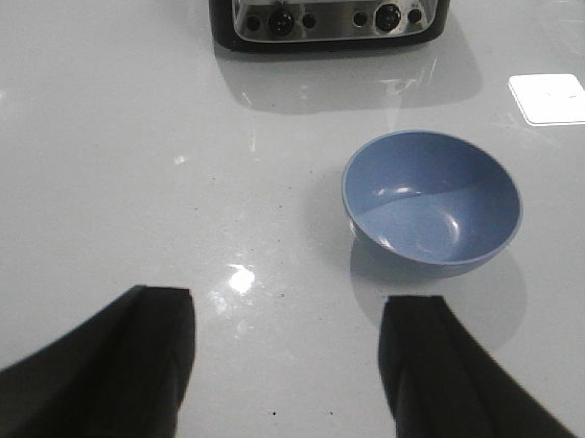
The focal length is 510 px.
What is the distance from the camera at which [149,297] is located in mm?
109

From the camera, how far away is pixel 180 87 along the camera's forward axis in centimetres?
55.4

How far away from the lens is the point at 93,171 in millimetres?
477

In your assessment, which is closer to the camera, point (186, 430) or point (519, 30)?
point (186, 430)

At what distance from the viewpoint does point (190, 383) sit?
14.01 inches

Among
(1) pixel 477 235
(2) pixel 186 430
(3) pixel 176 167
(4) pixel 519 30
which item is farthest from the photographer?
(4) pixel 519 30

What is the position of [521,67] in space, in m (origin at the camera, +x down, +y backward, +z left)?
(-0.170, -0.572, -0.256)

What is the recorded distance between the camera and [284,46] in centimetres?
56.3

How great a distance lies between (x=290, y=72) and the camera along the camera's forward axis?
1.863ft

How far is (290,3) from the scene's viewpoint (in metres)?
0.54

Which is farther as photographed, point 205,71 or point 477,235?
point 205,71

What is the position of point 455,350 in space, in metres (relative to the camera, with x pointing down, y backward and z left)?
(0.024, -0.093, -0.029)

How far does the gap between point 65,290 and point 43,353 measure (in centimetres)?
34.6

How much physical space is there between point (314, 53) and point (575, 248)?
1.117 feet

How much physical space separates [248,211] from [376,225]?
11.2 cm

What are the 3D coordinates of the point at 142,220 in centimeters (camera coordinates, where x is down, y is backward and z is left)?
(0.1, -44.2, 12.9)

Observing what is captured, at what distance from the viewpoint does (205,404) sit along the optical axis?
0.35 m

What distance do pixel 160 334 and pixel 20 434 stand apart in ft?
0.11

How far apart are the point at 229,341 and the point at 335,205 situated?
153mm

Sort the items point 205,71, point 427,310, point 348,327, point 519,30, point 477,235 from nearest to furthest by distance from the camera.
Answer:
point 427,310, point 348,327, point 477,235, point 205,71, point 519,30

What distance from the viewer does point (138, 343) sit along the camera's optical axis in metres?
0.10

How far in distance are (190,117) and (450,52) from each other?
0.31 m

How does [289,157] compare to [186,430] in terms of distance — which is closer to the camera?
[186,430]
